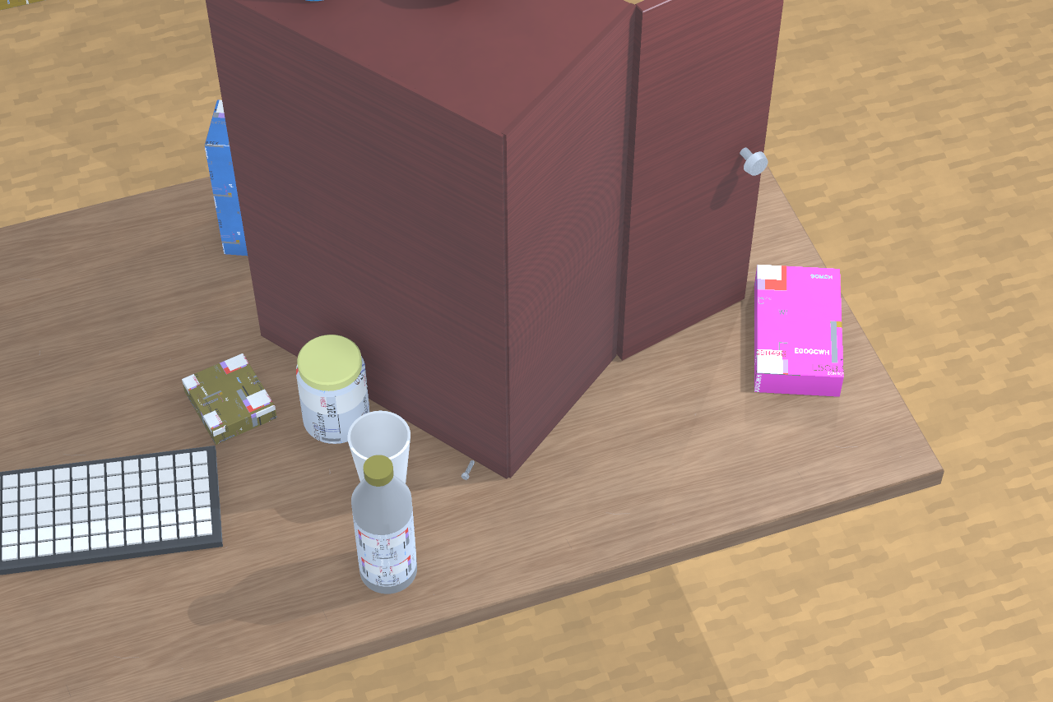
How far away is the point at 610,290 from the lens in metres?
2.24

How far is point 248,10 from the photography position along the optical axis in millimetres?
1937

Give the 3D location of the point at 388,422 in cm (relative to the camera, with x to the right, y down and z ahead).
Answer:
(-15.0, 7.9, 220.2)

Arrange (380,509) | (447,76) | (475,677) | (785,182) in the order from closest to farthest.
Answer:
1. (447,76)
2. (380,509)
3. (475,677)
4. (785,182)

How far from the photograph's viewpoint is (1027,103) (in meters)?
3.56

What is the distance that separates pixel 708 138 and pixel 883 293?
4.004 ft

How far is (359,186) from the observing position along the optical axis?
2.03 meters

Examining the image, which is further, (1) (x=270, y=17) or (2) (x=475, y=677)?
(2) (x=475, y=677)

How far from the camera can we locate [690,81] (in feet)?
6.73

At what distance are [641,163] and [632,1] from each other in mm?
1687

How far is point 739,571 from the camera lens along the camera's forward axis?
2.96 metres

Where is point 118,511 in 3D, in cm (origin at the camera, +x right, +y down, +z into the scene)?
(-44.7, 17.6, 220.7)

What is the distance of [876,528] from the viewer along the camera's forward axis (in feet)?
9.85

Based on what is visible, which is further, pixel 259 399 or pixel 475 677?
pixel 475 677

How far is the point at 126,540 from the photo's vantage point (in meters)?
2.19

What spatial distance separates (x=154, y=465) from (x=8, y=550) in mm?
182

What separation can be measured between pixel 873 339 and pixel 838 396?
92.8 cm
